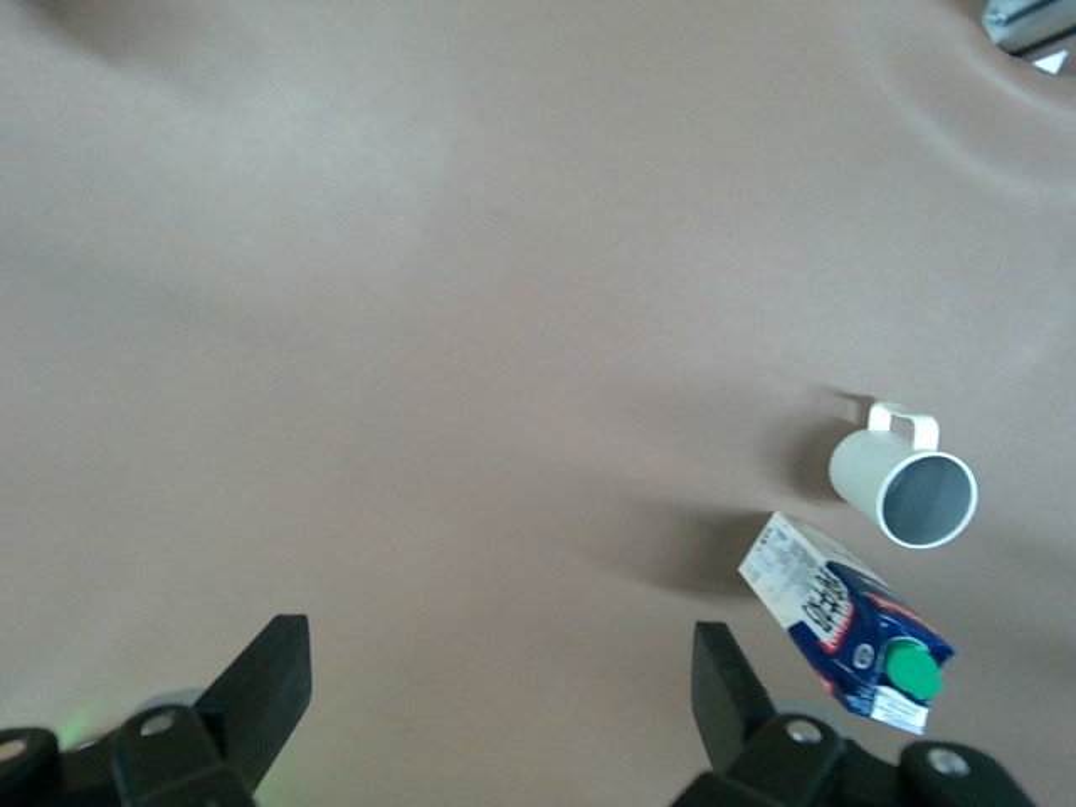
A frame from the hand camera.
Which is shorter in length in real life, the cup or the green cap @ x=913, y=671?

the green cap

To reach the green cap @ x=913, y=671 in this image, which way should the cup go vertically?

down

Would moving the green cap @ x=913, y=671 left or right bring it to the horizontal centre of the image?

left

